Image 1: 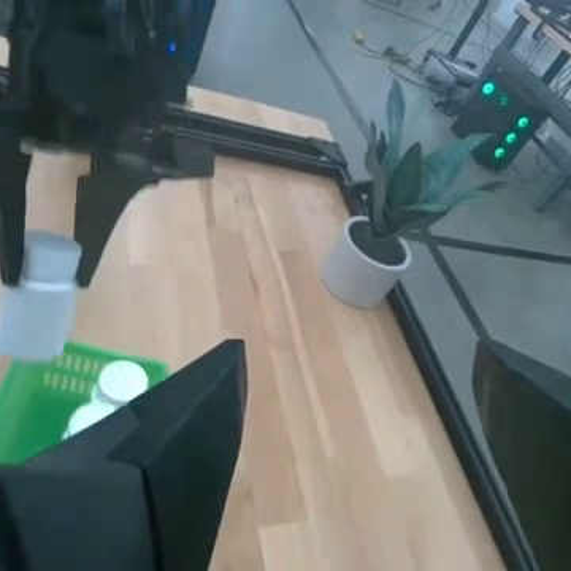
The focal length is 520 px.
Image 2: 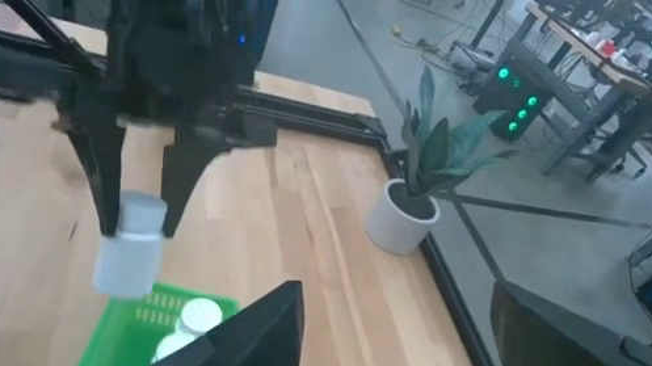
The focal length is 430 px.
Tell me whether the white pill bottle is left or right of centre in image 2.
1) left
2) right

1)

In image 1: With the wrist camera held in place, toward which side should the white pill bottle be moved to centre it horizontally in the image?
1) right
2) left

1)

